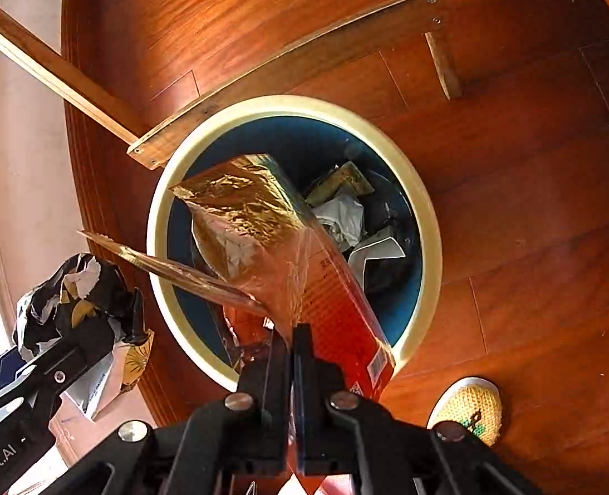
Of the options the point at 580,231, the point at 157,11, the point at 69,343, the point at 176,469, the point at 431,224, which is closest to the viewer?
the point at 176,469

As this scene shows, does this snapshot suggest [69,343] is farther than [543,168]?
No

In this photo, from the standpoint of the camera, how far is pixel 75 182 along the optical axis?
0.565 metres

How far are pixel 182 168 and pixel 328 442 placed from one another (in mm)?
236

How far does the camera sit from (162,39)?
1.850 feet

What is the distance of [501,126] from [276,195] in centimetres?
37.2

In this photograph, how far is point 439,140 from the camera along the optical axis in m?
0.406

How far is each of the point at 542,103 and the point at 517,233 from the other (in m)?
0.179

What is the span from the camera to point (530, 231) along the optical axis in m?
0.377

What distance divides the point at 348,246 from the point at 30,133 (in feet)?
2.077

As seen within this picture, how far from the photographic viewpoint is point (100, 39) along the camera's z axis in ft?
2.053

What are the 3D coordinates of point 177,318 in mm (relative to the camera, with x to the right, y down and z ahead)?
(-111, 62, 283)

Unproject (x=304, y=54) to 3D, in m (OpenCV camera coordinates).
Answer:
(0.001, -0.181, 0.286)

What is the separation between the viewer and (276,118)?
0.761 feet

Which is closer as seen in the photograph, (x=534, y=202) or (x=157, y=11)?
(x=534, y=202)

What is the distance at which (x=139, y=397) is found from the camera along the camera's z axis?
560 mm

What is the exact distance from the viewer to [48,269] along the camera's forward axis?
465 mm

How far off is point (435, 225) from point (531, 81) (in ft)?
1.103

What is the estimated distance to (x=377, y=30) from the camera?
0.873 ft

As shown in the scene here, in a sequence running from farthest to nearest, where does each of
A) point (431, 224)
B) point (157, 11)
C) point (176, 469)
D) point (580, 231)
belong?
point (157, 11), point (580, 231), point (431, 224), point (176, 469)

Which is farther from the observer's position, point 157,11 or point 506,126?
point 157,11

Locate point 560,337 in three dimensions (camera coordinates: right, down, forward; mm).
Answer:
(361, 128, 373)

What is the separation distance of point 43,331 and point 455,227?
437 mm
